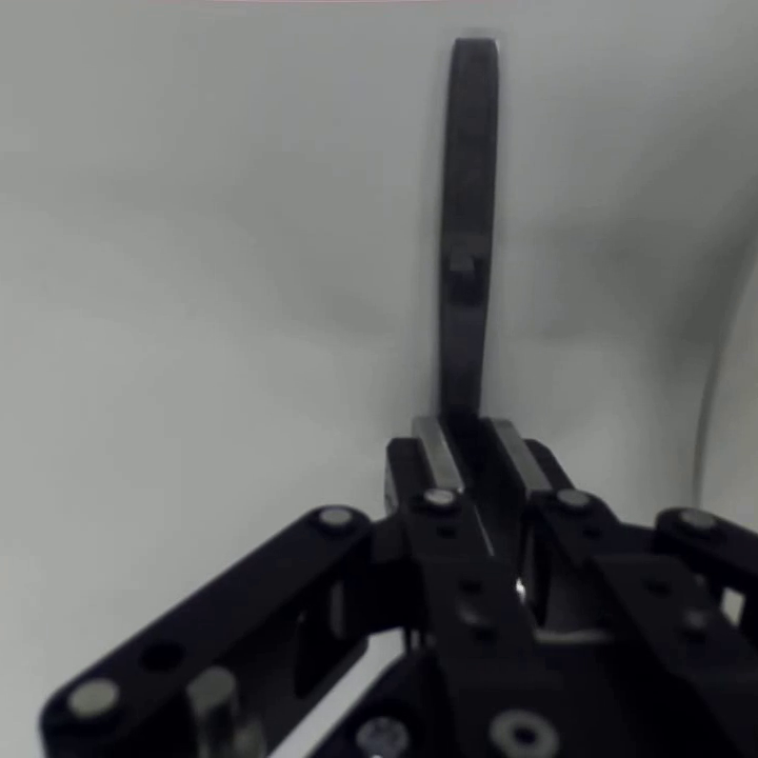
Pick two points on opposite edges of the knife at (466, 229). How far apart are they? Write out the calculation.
True span: about 1.2 cm
Endpoints: (440, 228), (493, 231)
Span in the image = sqrt((493 - 440)^2 + (231 - 228)^2) = 53 px
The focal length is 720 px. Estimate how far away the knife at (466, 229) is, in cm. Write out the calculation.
Depth = focal length * true span / span in the image = 720 * 1.2 / 53 = 16.3 cm
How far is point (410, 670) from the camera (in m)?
0.087
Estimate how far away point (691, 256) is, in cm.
16.3
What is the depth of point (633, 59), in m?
0.156
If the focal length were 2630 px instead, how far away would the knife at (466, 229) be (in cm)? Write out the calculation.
Depth = focal length * true span / span in the image = 2630 * 1.2 / 53 = 59.5 cm
